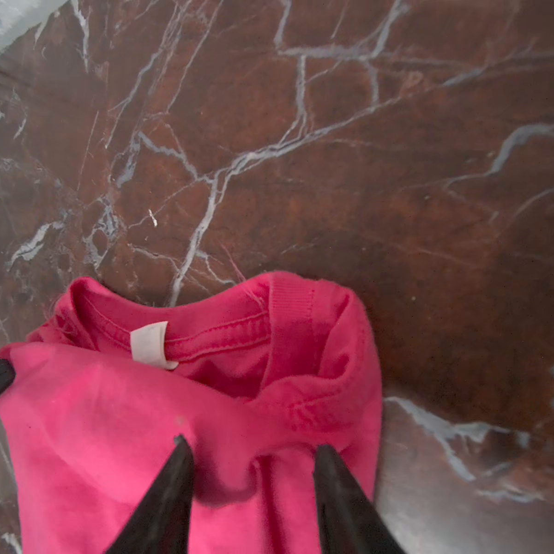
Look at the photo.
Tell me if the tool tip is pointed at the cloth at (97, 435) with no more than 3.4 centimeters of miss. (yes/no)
No

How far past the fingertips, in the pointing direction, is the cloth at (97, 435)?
Approx. 3.6 centimeters

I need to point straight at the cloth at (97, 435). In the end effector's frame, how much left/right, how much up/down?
Left 6.8 centimeters, down 3.5 centimeters

